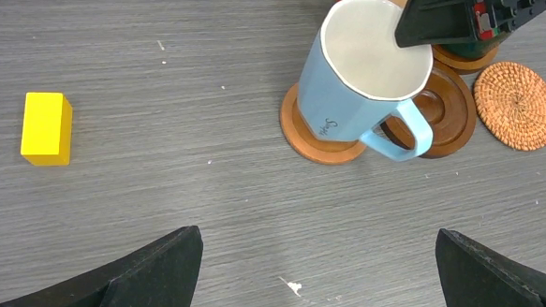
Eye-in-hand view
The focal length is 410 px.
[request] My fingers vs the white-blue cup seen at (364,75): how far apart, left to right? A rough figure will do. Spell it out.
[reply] three centimetres right
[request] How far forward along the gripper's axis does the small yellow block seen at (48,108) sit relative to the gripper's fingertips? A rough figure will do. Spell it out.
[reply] sixteen centimetres
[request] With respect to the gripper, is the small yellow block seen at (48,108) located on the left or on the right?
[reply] left
